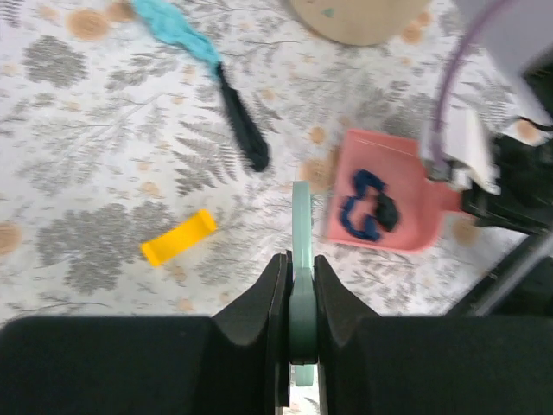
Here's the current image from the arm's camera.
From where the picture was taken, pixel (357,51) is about five hundred thirteen millimetres away.
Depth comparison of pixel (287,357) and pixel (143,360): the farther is pixel (287,357).
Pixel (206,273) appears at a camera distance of four hundred ten millimetres.
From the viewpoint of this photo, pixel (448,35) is five hundred fifty-seven millimetres away.
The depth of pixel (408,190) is four hundred fifty-two millimetres.
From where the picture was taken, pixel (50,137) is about four hundred six millimetres away.
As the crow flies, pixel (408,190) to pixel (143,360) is four hundred fifty-five millimetres.
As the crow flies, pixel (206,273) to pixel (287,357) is three hundred fifteen millimetres.
